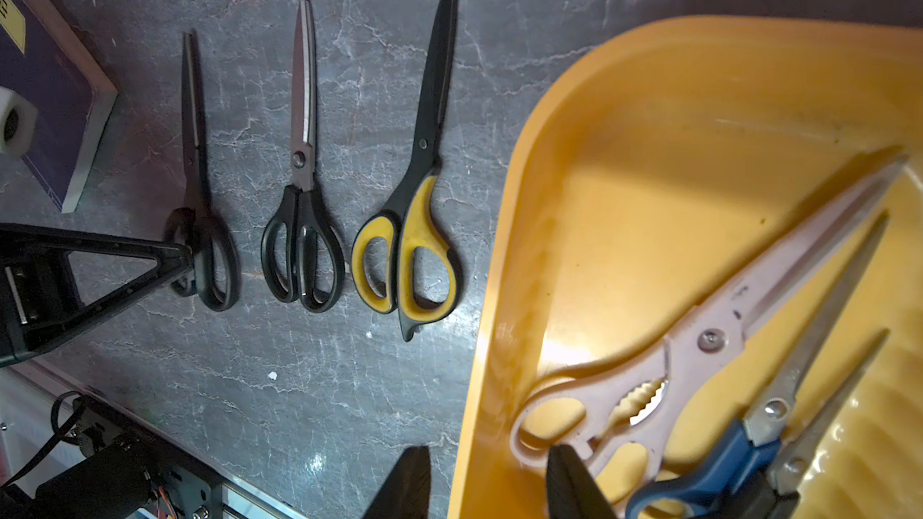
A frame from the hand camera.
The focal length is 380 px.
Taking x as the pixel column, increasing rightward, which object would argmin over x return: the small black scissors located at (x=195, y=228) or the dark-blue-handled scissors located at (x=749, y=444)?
The small black scissors.

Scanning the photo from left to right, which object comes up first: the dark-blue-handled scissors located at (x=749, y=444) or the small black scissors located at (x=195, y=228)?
The small black scissors.

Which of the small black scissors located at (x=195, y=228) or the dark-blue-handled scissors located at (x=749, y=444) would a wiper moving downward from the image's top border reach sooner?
The small black scissors.

